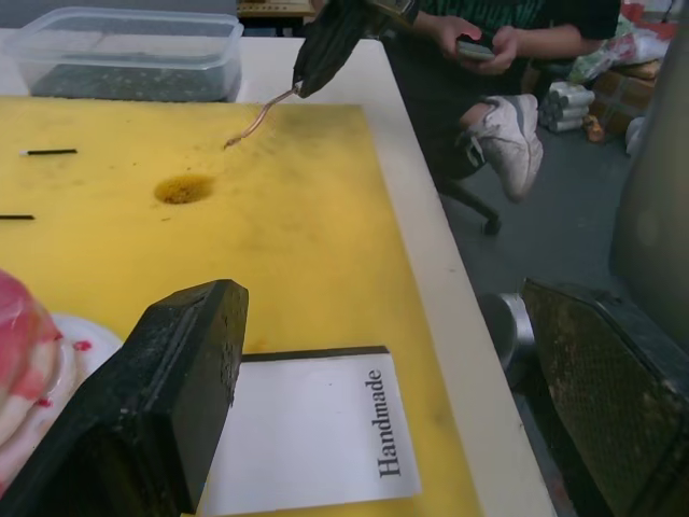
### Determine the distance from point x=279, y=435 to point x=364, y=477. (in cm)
Around 3.9 centimeters.

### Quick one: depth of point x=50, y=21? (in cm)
Around 47.5 centimeters.

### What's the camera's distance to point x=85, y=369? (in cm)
Around 18.1 centimeters.

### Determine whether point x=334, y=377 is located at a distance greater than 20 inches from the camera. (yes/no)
No.

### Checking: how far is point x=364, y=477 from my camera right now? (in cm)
Around 17.1 centimeters.

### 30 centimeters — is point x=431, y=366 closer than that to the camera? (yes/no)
Yes.

